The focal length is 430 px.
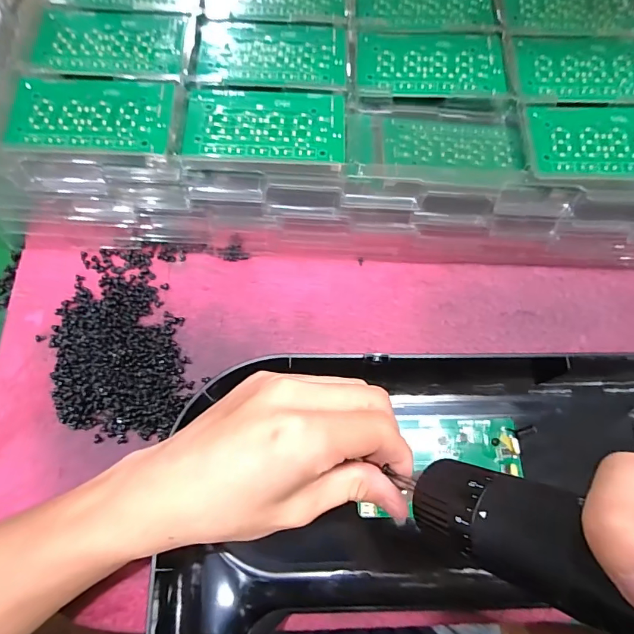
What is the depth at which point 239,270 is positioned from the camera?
1.080 feet

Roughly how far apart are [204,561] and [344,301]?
198 millimetres

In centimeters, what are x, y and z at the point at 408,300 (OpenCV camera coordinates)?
(6.9, -1.1, 32.8)

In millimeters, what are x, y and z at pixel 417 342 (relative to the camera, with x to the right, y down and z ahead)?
(73, 19, 314)

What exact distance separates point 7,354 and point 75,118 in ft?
0.547

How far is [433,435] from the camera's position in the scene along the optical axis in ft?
0.927

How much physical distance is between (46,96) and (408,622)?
40.6cm

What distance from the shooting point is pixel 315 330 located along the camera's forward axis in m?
0.315

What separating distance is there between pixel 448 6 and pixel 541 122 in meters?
0.129

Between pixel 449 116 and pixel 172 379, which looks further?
pixel 449 116

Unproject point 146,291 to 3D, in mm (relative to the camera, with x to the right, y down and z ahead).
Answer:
(-127, -19, 313)

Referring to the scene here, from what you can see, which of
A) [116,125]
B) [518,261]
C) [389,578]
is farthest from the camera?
[518,261]

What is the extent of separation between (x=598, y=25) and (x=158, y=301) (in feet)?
1.308

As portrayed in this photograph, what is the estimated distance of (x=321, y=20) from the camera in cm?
34.0

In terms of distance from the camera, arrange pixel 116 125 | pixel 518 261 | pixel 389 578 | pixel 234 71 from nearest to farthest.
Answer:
pixel 389 578 → pixel 116 125 → pixel 234 71 → pixel 518 261

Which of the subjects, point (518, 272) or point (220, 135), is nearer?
point (220, 135)

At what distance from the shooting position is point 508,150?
0.317 meters

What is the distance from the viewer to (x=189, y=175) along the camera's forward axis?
283 millimetres

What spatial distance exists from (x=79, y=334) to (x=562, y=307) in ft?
1.161

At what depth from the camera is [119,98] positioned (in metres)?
0.290

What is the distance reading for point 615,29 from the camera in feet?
1.159

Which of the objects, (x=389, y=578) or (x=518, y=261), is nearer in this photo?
(x=389, y=578)

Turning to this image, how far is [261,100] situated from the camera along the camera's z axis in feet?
0.993
